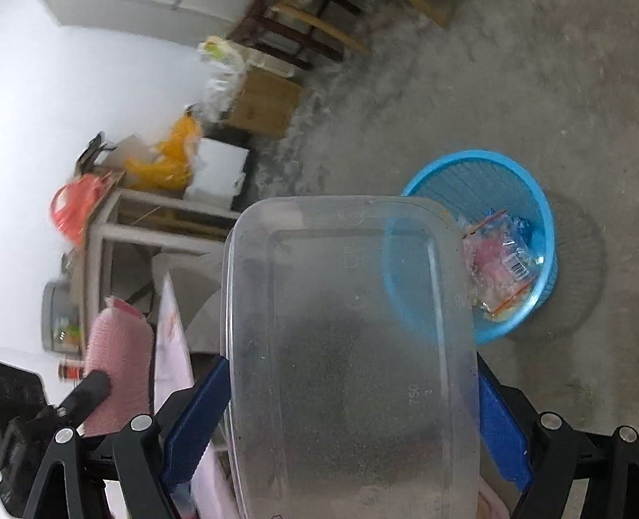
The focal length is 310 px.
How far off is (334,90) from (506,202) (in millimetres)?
903

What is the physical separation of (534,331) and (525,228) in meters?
0.17

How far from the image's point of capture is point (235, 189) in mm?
1601

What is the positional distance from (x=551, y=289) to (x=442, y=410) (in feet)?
1.48

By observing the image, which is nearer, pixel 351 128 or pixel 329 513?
pixel 329 513

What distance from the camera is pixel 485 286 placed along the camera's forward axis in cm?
44.7

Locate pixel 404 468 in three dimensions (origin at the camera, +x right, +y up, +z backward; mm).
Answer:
(27, -69, -83)

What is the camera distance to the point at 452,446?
8.3 centimetres

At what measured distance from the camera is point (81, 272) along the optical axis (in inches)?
28.28

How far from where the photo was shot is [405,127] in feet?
2.42

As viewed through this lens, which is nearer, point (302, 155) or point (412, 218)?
point (412, 218)

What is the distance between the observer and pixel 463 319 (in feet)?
0.32

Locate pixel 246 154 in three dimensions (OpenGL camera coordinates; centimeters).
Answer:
(-39.3, 56.1, -157.1)

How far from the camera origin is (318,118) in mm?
1124

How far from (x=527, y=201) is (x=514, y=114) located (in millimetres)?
267

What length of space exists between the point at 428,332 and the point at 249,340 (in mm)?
59

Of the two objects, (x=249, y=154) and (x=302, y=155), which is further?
(x=249, y=154)

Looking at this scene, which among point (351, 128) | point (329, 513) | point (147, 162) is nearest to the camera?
point (329, 513)

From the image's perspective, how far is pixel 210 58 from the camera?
1.71 metres

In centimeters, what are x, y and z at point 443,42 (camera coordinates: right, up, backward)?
(32.1, 60.3, -64.8)

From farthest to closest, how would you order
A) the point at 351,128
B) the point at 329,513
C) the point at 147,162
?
1. the point at 147,162
2. the point at 351,128
3. the point at 329,513

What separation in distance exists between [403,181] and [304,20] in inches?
25.33

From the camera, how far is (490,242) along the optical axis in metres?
0.45
